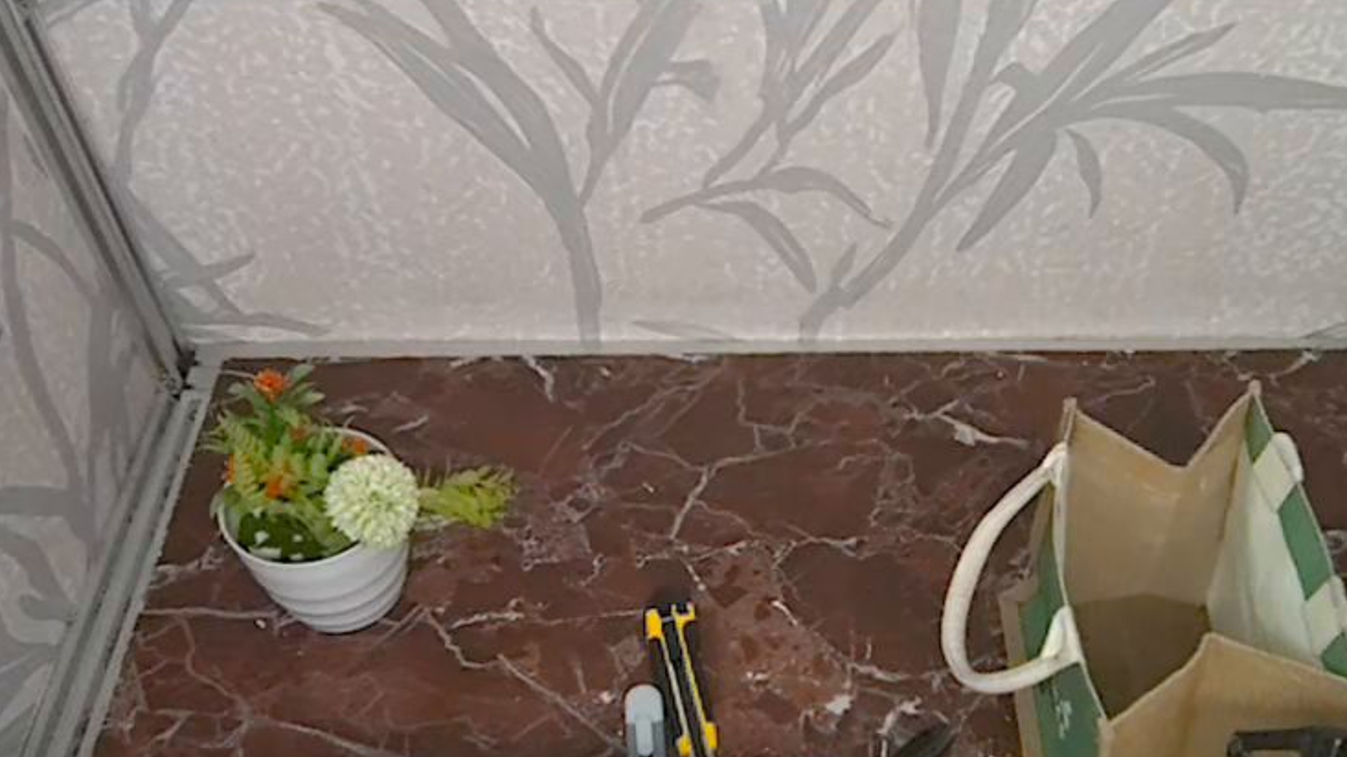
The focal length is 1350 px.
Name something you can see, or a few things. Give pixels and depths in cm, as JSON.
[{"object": "green Christmas tote bag", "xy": [1142, 616], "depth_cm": 101.8}, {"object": "potted artificial flower plant", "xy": [326, 517], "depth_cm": 93.4}, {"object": "yellow black slim knife", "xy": [695, 732], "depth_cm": 98.1}]
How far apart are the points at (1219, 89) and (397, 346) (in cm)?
74.7
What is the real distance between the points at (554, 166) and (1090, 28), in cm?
44.1
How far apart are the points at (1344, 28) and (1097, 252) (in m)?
0.263
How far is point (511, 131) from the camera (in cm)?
109.7
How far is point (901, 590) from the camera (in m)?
1.072
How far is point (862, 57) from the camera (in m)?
1.054
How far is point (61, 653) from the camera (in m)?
1.085
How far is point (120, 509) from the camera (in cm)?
118.2
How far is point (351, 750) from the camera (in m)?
0.981
